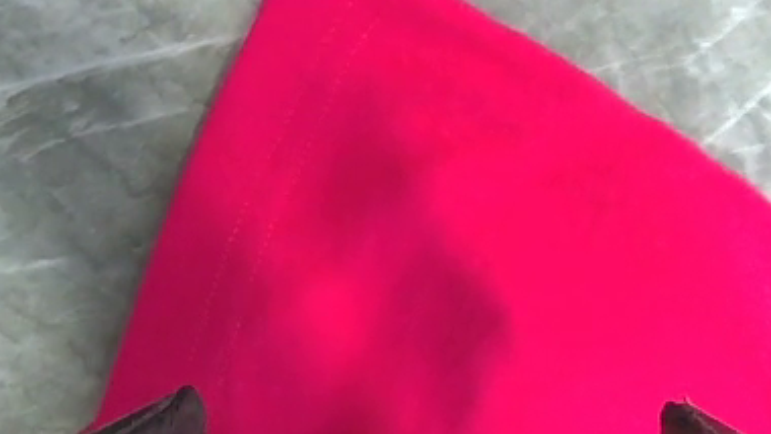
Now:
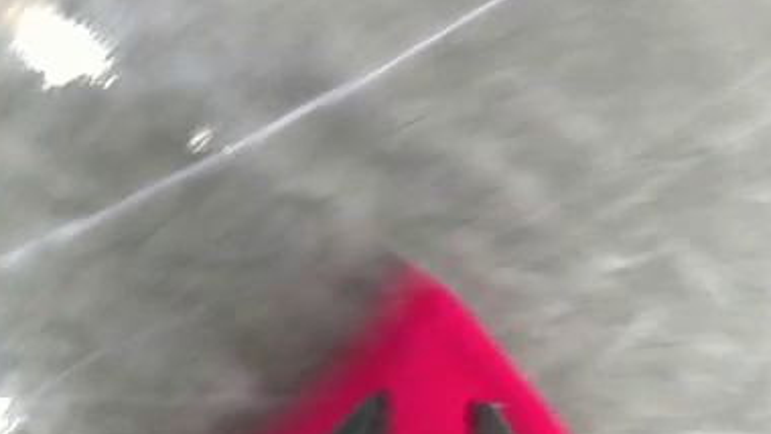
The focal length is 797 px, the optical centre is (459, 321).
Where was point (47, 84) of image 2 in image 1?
out of view
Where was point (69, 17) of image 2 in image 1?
out of view
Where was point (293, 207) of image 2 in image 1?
out of view
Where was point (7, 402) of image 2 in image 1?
out of view
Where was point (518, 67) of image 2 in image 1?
out of view
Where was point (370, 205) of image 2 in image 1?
out of view
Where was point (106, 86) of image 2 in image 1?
out of view
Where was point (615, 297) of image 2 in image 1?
out of view
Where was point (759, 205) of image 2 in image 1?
out of view
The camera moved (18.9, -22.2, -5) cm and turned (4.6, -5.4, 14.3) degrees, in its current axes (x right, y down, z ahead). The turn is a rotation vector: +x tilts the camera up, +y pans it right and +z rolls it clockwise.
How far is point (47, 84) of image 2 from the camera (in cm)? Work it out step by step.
In image 1: out of view, so can't triangulate
Depth ~ 20.0 cm
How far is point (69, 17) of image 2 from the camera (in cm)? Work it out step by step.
In image 1: out of view, so can't triangulate
Depth ~ 19.8 cm
